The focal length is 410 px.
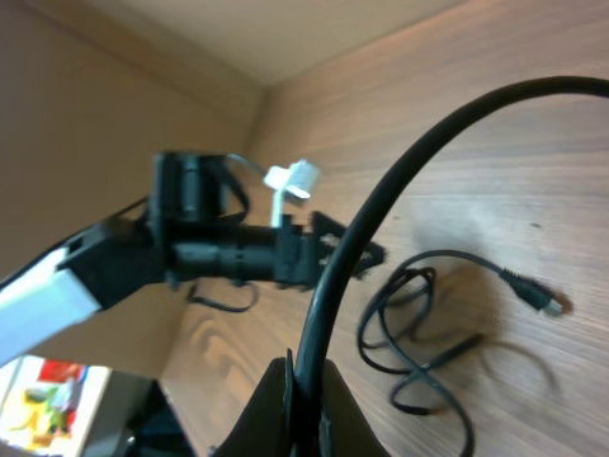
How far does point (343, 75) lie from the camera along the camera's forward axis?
753 mm

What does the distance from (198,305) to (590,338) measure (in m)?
0.804

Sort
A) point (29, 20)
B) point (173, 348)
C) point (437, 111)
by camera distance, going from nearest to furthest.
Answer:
point (437, 111)
point (29, 20)
point (173, 348)

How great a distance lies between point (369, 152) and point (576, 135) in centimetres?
28.6

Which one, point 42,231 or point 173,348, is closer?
point 42,231

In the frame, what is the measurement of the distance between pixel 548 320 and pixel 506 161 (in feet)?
0.537

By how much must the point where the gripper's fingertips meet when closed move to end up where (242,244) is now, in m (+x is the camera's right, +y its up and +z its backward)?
(-0.057, 0.020, -0.287)

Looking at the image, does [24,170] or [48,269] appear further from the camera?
[24,170]

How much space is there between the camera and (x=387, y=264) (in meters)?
0.504

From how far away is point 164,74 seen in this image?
0.955 meters

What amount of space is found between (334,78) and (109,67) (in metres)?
0.502

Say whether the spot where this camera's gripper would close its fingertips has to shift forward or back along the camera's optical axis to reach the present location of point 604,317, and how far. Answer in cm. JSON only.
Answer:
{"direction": "forward", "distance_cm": 20.8}

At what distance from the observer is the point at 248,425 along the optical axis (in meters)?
0.063

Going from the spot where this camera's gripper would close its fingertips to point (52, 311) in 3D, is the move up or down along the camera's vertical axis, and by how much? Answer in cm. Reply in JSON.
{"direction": "down", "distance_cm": 3.5}

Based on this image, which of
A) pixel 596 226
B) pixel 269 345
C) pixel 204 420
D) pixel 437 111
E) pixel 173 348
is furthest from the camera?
pixel 173 348

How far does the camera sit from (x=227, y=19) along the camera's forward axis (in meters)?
0.811

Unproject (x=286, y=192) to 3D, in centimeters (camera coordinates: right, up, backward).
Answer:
(-1.9, 3.7, -41.7)

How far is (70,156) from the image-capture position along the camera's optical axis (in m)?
0.871

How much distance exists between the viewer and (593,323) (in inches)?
12.13

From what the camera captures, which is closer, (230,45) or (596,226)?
(596,226)

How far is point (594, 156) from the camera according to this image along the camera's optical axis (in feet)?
1.135

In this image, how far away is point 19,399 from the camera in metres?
1.904

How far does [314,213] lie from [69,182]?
724 millimetres

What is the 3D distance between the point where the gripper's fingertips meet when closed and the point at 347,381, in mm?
431

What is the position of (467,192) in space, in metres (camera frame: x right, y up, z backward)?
(0.175, 0.039, -0.441)

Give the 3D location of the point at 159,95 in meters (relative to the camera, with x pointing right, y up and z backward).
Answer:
(-0.338, 0.309, -0.954)

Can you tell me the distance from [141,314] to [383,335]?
2.263 ft
